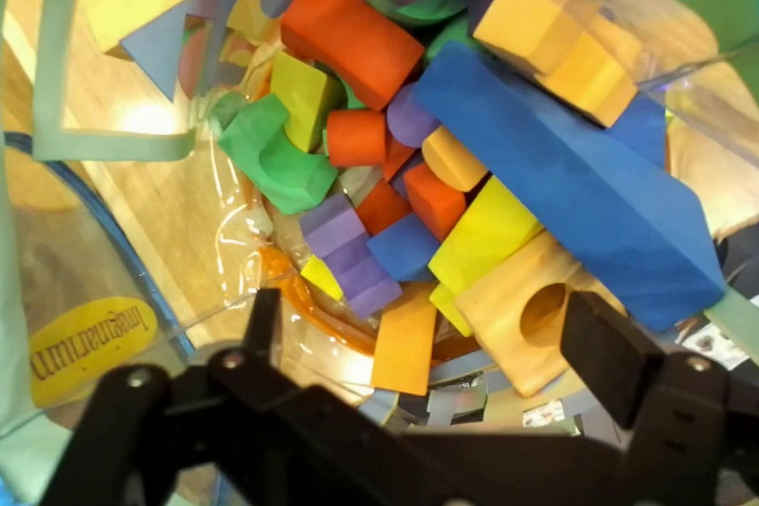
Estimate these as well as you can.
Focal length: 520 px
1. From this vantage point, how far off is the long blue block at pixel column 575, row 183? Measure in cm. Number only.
23.4
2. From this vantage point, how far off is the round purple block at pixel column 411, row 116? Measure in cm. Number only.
29.2
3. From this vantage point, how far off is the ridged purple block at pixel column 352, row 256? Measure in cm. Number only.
34.8
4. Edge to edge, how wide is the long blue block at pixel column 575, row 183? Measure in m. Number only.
0.053
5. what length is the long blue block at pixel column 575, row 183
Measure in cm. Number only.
16.6
